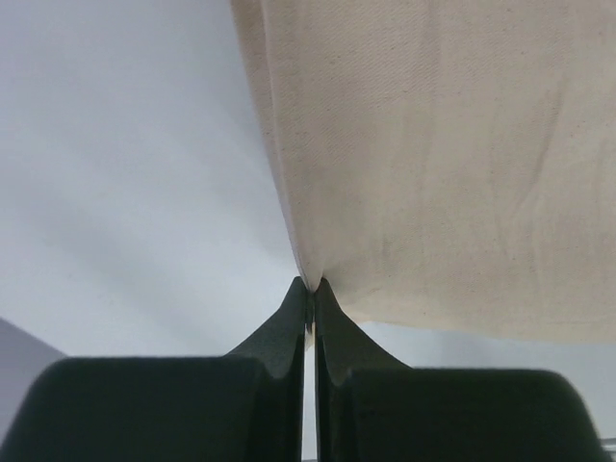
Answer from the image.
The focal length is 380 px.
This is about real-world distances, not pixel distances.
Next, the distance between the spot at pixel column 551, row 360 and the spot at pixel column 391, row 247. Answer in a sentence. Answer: The 3D distance between the spot at pixel column 551, row 360 and the spot at pixel column 391, row 247 comes to 0.139 meters.
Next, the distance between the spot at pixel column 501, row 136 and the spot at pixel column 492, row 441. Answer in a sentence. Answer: The 3D distance between the spot at pixel column 501, row 136 and the spot at pixel column 492, row 441 comes to 0.123 meters.
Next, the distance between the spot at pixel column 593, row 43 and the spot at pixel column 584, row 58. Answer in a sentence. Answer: The 3D distance between the spot at pixel column 593, row 43 and the spot at pixel column 584, row 58 comes to 0.004 meters.
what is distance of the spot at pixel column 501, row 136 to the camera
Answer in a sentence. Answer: Seen from the camera, the spot at pixel column 501, row 136 lies at a depth of 0.130 meters.
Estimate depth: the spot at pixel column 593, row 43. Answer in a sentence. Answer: The spot at pixel column 593, row 43 sits 0.109 meters from the camera.
